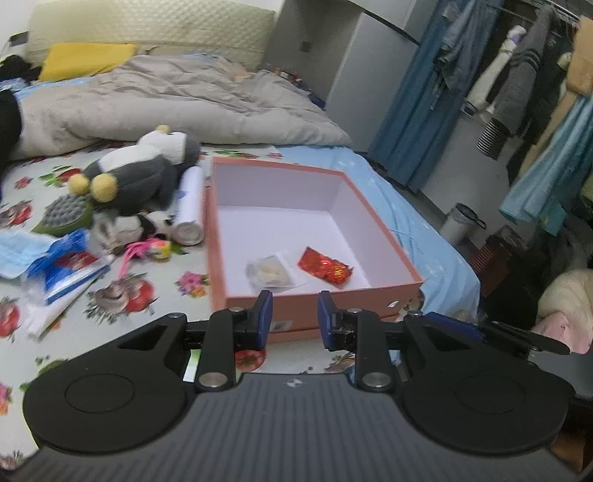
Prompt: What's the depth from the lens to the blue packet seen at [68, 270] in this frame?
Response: around 12.7 inches

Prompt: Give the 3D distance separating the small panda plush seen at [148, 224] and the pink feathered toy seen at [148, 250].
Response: around 1.7 inches

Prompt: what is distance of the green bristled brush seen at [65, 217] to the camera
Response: around 14.5 inches

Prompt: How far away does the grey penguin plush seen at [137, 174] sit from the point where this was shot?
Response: around 16.9 inches

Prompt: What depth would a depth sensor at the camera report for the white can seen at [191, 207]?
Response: around 19.2 inches

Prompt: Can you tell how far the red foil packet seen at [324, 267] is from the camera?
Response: around 20.8 inches

